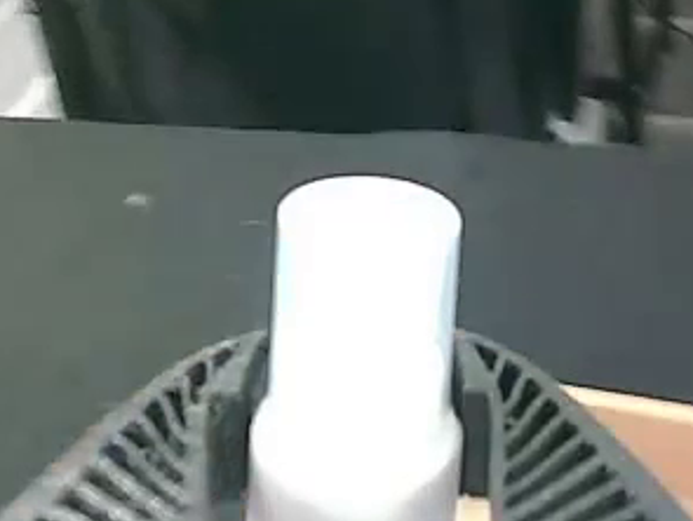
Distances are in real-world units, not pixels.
Determine the distance from the spot at <680, 278> to the spot at <163, 83>. Use a full sentence. Answer: distance from the spot at <680, 278> to the spot at <163, 83> is roughly 49.1 cm
Which has the larger depth value, the spot at <163, 83> or the spot at <250, 210>? Use a full sentence. Answer: Between the spot at <163, 83> and the spot at <250, 210>, the object deeper in the scene is the spot at <163, 83>.
Tell me if the spot at <658, 409> is nearer to the camera than 70 cm. Return a boolean. Answer: true
Estimate the camera's range to the spot at <38, 472>. Use a full sentence. Answer: From where the picture was taken, the spot at <38, 472> is about 48.2 cm away.
How far away does the spot at <609, 247> sit from the point where this was shot? Use a full sentence. Answer: Looking through the camera, the spot at <609, 247> is about 47.6 cm away.
Estimate the distance between the camera and the spot at <471, 327>. Use a full sentence. Answer: The spot at <471, 327> is at a depth of 47.1 cm.
